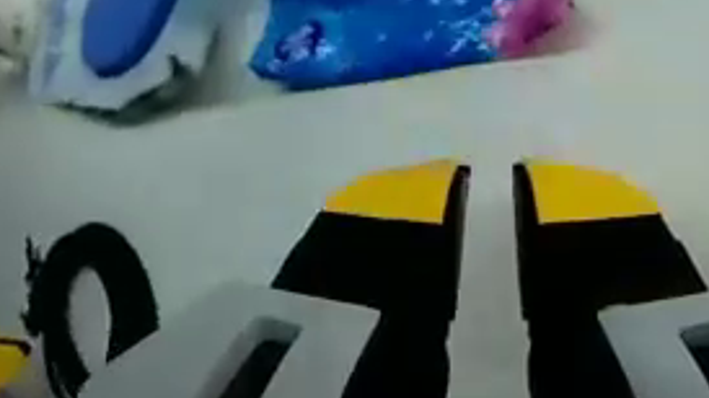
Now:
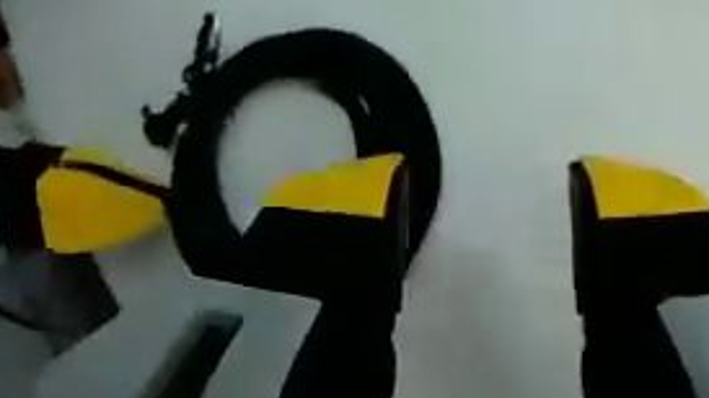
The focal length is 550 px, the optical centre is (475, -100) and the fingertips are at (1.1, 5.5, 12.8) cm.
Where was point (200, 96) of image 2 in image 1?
[40, 293]
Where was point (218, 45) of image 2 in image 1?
[38, 256]
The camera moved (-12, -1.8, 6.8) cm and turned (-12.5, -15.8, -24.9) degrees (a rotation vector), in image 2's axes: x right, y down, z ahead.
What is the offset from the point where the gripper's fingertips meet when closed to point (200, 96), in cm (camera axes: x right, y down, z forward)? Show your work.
In image 1: (40, 293)
Lens distortion: too large to triangulate
Depth by eye ≈ 18.3 cm
Right of the camera ≈ -10.6 cm
Down from the camera ≈ 7.6 cm
From the fingertips = (right, down, depth) - fingertips = (-10.6, 7.6, 18.3) - (1.1, 5.5, 12.8) = (-11.7, 2.1, 5.5) cm
Between the fingers? no
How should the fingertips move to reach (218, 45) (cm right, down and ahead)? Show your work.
In image 1: (38, 256)
Lens distortion: too large to triangulate
Depth by eye ≈ 20.2 cm
Right of the camera ≈ -10.5 cm
Down from the camera ≈ 5.9 cm
From the fingertips = (right, down, depth) - fingertips = (-10.5, 5.9, 20.2) - (1.1, 5.5, 12.8) = (-11.6, 0.4, 7.4) cm
Between the fingers? no
